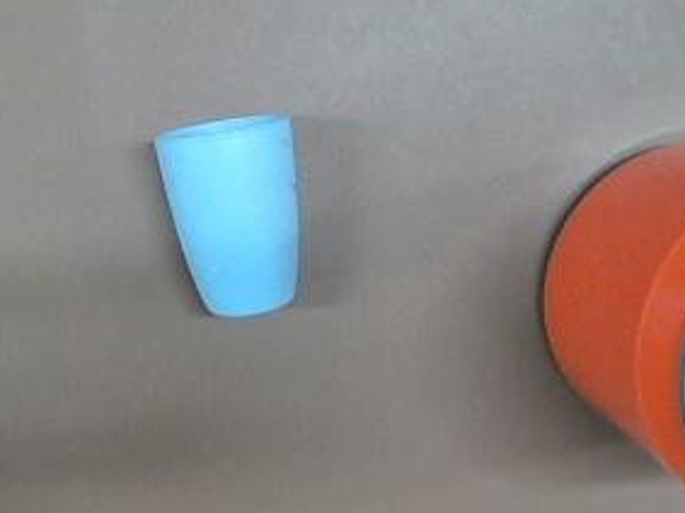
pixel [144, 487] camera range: 60 centimeters
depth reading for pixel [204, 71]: 57 centimeters
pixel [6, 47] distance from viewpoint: 56 centimeters
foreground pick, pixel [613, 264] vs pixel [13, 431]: pixel [613, 264]
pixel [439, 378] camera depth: 60 centimeters
